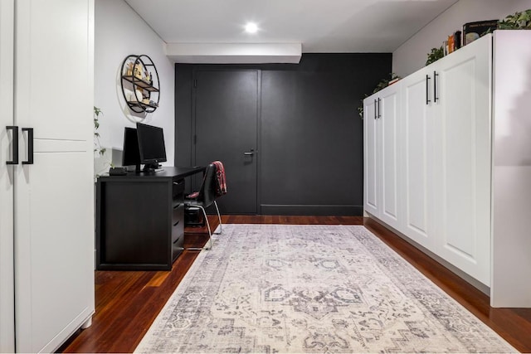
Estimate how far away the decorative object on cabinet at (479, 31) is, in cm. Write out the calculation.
Edge pixels: (462, 38), (498, 19)
True span ≈ 29.6 cm
Span in the image = sqrt((498 - 462)^2 + (38 - 19)^2) = 41 px
Focal length ≈ 330 px
Distance = focal length * true span / span in the image = 330 * 29.6 / 41 = 238.2 cm
